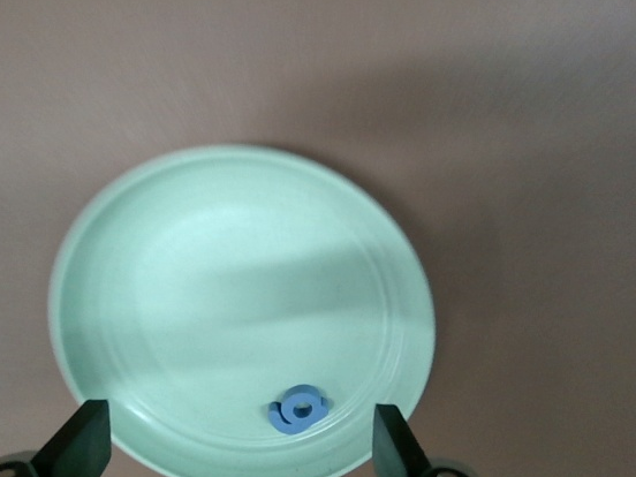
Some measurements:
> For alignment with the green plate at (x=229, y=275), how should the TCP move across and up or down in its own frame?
Left: 0.5 inches / up: 1.8 inches.
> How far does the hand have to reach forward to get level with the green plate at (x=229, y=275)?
3.3 inches.
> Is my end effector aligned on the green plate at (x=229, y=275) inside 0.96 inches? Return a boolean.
False
